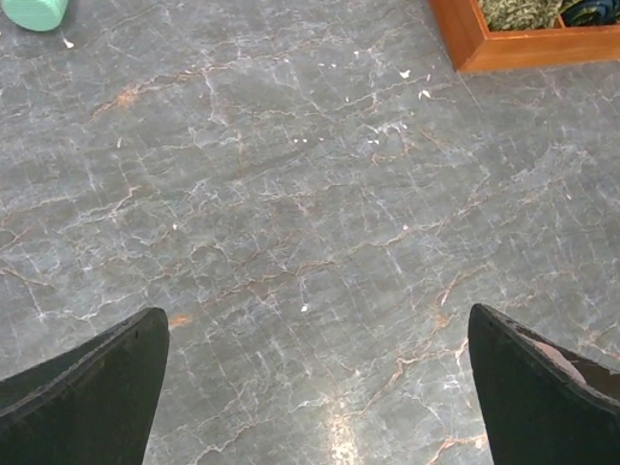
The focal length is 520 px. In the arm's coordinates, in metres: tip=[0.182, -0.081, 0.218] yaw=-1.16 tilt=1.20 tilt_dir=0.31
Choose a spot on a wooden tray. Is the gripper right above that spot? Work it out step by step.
Wooden tray: at (486, 49)
Where the gripper would land: (235, 374)
Error right in the picture ≈ 0.195 m
Error up in the picture ≈ 0.270 m
Picture right, in the arm's axes = (cos(yaw), sin(yaw)) = (cos(-1.16), sin(-1.16)) = (0.399, -0.917)
Picture up, in the arm's axes = (-sin(yaw), cos(yaw)) = (0.917, 0.399)
Move = error right * picture right + error up * picture up = 0.195 * (0.399, -0.917) + 0.270 * (0.917, 0.399) = (0.325, -0.071) m
New position = tip + move = (0.182, -0.081) + (0.325, -0.071) = (0.507, -0.152) m
Length of the move = sqrt(0.325^2 + (-0.071)^2) = 0.333 m
Lined up (within 0.02 m)? 0.333 >= 0.02, so no
